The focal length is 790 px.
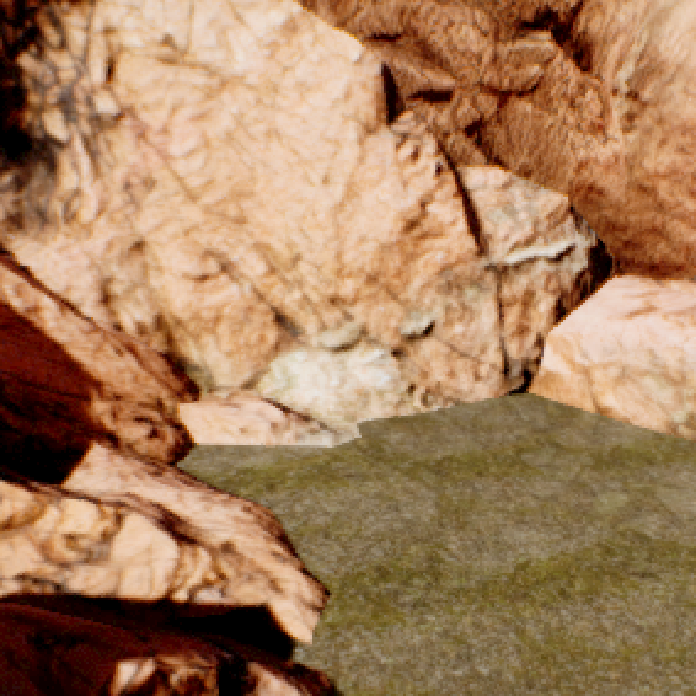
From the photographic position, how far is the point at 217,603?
27.9ft

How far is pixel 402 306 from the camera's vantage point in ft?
47.8

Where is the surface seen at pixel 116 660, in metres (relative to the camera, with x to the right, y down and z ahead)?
(-1.70, 2.36, 6.05)

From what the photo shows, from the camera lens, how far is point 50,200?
15.7 m

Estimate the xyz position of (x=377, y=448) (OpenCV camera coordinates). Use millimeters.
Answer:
(486, 1582, 12238)

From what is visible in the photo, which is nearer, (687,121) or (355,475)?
(355,475)

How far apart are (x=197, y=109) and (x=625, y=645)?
12.1 m

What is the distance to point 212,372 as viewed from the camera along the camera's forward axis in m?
14.1

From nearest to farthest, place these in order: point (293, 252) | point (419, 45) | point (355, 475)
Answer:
point (355, 475), point (293, 252), point (419, 45)

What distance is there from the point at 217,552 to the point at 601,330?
8742mm

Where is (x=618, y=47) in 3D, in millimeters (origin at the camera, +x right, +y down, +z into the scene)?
(5073, -5461, 15068)

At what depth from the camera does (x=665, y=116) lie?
15072mm

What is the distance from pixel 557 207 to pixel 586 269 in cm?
134

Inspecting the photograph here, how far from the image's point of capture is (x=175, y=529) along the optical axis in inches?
368

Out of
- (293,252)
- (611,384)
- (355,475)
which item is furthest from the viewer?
(293,252)

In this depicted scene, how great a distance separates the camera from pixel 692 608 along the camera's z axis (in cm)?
844

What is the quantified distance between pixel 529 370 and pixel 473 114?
5.05 m

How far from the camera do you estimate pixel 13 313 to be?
12.6 metres

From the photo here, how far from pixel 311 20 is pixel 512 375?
7520 mm

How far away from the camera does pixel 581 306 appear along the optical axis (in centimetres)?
1573

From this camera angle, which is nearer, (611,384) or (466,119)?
(611,384)

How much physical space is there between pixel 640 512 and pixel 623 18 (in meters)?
9.60

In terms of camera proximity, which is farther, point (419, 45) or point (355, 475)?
point (419, 45)
